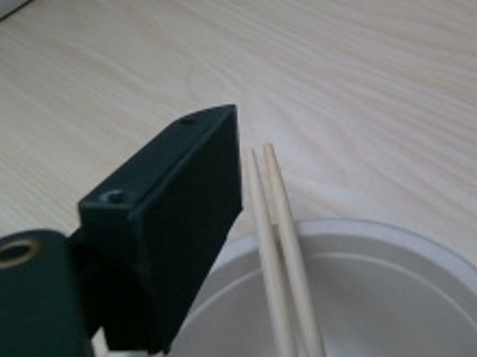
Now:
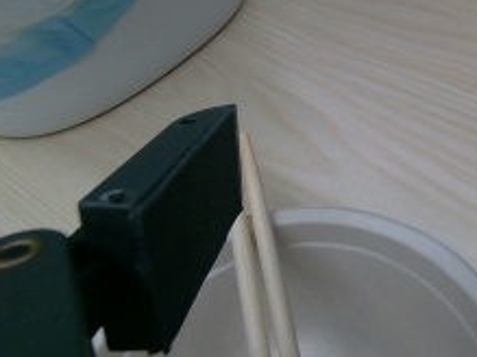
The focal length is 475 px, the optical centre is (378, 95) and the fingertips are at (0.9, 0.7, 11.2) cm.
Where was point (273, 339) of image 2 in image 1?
[301, 343]
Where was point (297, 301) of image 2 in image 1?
[322, 308]
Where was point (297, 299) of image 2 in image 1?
[322, 306]
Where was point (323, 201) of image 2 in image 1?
[340, 212]
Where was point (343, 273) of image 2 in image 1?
[366, 284]
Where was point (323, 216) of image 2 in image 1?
[346, 228]
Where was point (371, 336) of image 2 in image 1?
[391, 345]
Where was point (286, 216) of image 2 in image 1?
[310, 227]
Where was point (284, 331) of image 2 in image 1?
[311, 337]
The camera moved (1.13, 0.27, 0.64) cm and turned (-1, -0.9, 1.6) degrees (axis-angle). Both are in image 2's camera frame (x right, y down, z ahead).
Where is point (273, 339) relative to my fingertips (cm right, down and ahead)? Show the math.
In image 1: (301, 343)
Lens distortion: small
Without the rotation = (301, 343) rotated by (1, 0.9, -1.6) degrees = (316, 334)
Parallax in x = 316 - 273 = 43 px
Pixels from centre = 316 - 378 = -62 px
Depth = (focal length * move right - pixels from centre * move ahead) / parallax = (475 * 1.13 - (-62) * 0.64) / 43 = (536.75 - (-39.68)) / 43 = 576.43 / 43 = 13.4 cm
Right of the camera = (x - centre x) * depth / focal length = (273 - 378) * 13.4 / 475 = -3.0 cm
Down from the camera = (y - centre y) * depth / focal length = (339 - 95) * 13.4 / 475 = 6.9 cm
Offset = (right, down, depth) - fingertips = (-3.0, 6.9, 13.4) - (0.9, 0.7, 11.2) = (-3.9, 6.2, 2.2) cm
Between the fingers? no
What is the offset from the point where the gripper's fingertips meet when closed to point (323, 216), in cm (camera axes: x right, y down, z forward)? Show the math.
In image 1: (346, 228)
Lens distortion: small
Without the rotation = (346, 228) rotated by (1, 0.9, -1.6) degrees = (357, 220)
Parallax in x = 357 - 323 = 34 px
Pixels from centre = 357 - 378 = -21 px
Depth = (focal length * move right - pixels from centre * move ahead) / parallax = (475 * 1.13 - (-21) * 0.64) / 34 = (536.75 - (-13.44)) / 34 = 550.19 / 34 = 16.2 cm
Right of the camera = (x - centre x) * depth / focal length = (323 - 378) * 16.2 / 475 = -1.9 cm
Down from the camera = (y - centre y) * depth / focal length = (216 - 95) * 16.2 / 475 = 4.1 cm
Offset = (right, down, depth) - fingertips = (-1.9, 4.1, 16.2) - (0.9, 0.7, 11.2) = (-2.8, 3.4, 5.0) cm
Between the fingers? no
